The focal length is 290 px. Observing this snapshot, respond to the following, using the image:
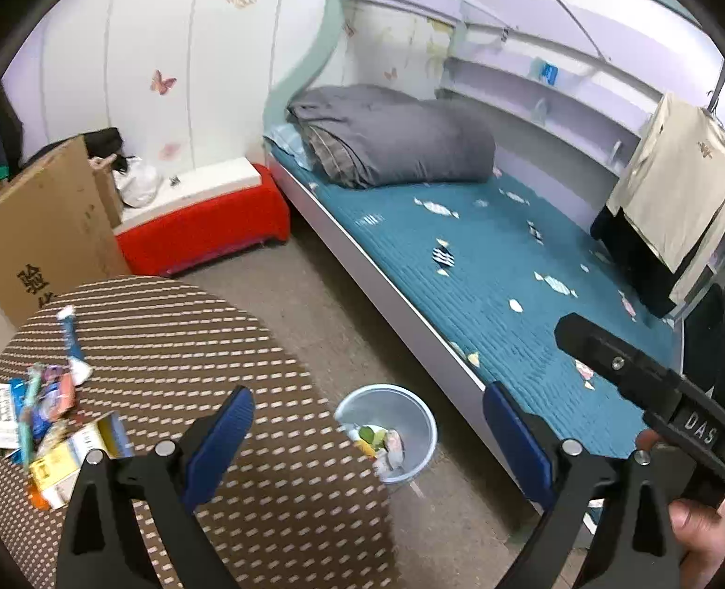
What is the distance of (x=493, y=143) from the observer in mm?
1135

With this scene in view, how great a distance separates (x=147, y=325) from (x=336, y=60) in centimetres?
152.8

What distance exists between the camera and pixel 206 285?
1.156 metres

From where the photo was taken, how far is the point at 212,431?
2.92 inches

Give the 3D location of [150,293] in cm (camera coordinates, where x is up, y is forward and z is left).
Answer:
(0.4, 24.8, 22.6)

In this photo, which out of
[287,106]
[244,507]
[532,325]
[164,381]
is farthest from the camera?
[287,106]

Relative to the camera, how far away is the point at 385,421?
0.793m

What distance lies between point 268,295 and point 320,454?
1.065 meters

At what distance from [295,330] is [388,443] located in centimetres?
53.8

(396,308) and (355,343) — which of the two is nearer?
(396,308)

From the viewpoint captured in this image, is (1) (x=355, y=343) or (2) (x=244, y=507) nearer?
(2) (x=244, y=507)

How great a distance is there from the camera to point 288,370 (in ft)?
0.707

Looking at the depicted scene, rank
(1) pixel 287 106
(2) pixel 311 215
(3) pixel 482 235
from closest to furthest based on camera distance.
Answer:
1. (3) pixel 482 235
2. (2) pixel 311 215
3. (1) pixel 287 106

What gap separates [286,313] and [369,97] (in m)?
1.069

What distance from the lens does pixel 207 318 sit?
0.238 metres

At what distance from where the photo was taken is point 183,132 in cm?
99.2

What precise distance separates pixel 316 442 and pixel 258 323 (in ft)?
0.384

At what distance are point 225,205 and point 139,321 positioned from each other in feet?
3.208

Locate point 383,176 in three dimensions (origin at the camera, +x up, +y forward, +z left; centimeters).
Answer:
(42.9, 98.7, -7.6)

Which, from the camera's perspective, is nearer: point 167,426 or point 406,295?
point 167,426

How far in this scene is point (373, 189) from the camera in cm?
102.1

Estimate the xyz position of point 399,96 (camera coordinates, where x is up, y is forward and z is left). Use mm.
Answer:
(1025, 1227, -187)

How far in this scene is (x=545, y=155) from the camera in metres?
1.185
